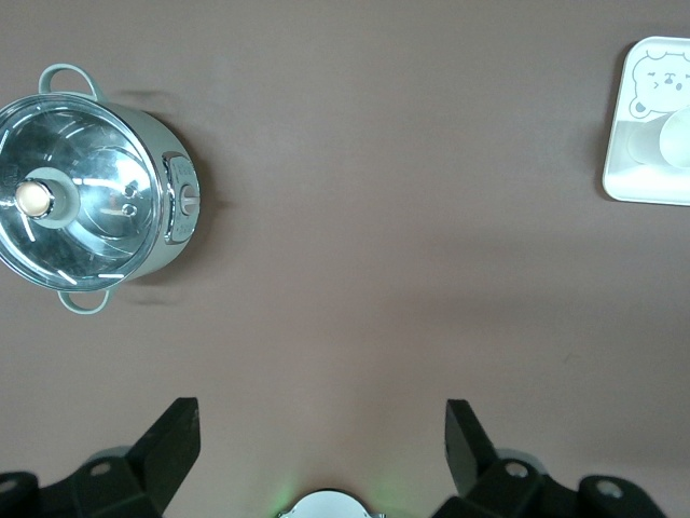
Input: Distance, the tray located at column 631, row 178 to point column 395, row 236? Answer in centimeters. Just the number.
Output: 35.1
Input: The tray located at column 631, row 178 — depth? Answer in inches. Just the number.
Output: 23.7
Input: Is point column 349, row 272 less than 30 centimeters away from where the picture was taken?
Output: No
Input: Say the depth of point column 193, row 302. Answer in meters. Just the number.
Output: 0.672
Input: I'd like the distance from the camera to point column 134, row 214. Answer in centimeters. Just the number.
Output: 55.9
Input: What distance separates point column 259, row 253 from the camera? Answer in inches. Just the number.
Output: 25.7
